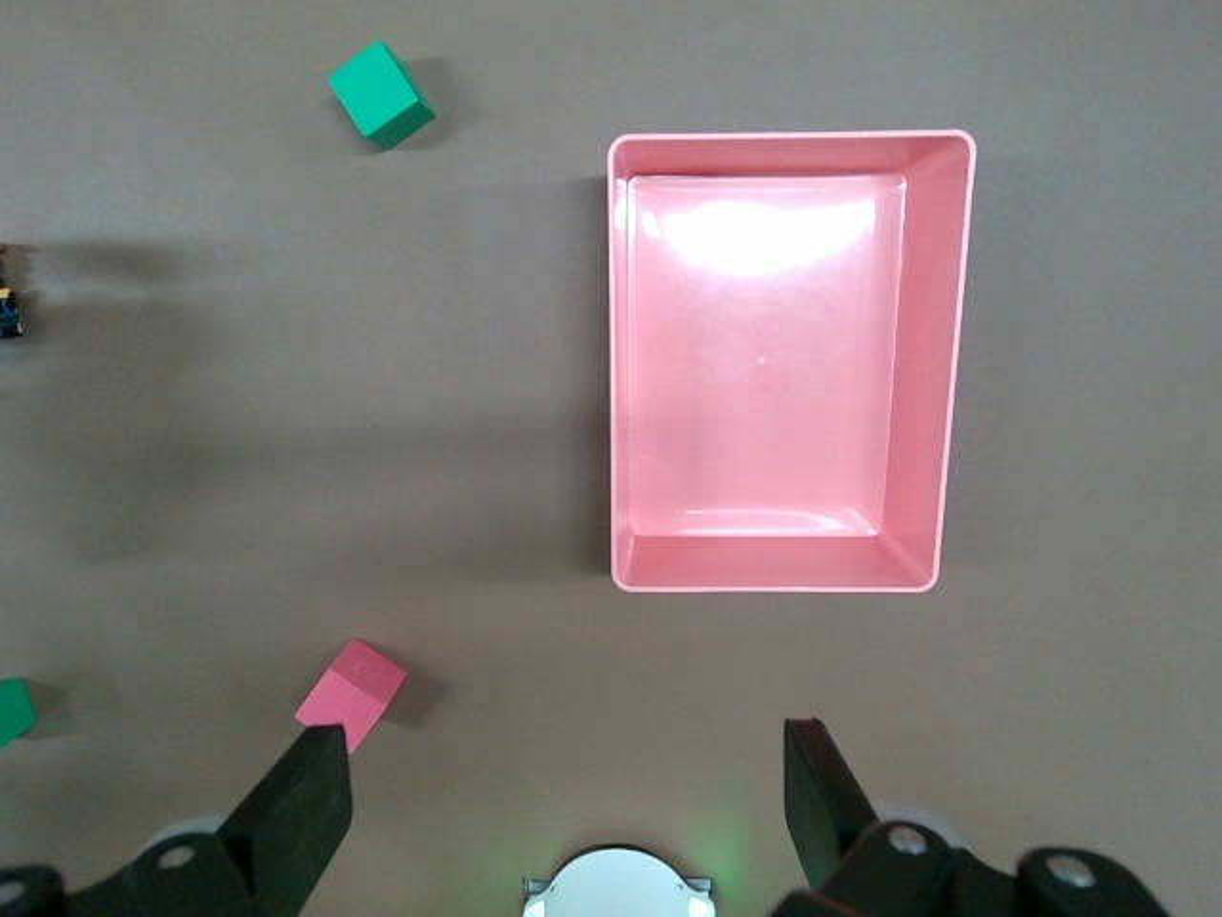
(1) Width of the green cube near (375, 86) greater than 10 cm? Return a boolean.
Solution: false
